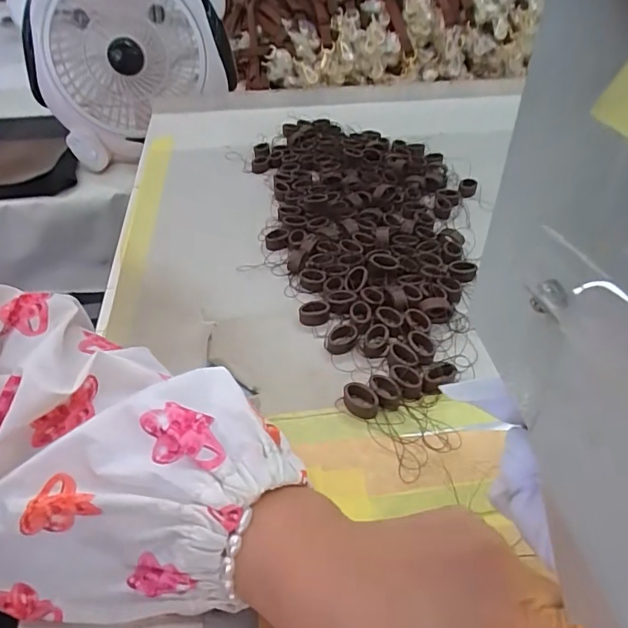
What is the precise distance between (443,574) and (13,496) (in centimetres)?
16.0

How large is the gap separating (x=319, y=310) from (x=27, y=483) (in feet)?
0.624

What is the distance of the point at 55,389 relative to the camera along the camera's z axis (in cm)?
19.7

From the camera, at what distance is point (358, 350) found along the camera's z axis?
0.307 m

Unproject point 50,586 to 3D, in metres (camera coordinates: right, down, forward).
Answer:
(-0.103, 0.106, 0.194)

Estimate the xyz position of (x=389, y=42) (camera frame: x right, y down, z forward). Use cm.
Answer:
(12.9, -46.6, 85.5)

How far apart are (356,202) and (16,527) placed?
335 mm

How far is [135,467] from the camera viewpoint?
0.190 m

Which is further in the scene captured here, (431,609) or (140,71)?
(140,71)

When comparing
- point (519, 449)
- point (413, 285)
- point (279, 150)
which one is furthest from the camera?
point (279, 150)

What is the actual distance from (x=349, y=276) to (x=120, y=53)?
466 millimetres

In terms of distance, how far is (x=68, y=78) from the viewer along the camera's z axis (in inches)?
26.53

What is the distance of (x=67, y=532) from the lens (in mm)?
190

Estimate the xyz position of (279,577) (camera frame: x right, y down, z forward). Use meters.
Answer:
(-0.012, 0.092, 0.174)

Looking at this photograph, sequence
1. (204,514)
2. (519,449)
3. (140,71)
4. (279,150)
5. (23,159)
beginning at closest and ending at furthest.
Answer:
(519,449)
(204,514)
(279,150)
(140,71)
(23,159)

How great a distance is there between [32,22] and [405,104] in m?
0.451

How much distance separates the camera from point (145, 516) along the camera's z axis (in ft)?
0.606

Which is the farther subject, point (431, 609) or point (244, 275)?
point (244, 275)

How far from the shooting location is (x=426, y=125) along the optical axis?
0.720 meters

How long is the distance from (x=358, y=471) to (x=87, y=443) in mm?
129

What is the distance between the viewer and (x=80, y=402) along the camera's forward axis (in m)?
0.213

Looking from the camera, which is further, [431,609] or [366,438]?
[366,438]

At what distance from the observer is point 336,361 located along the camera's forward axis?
30.7cm
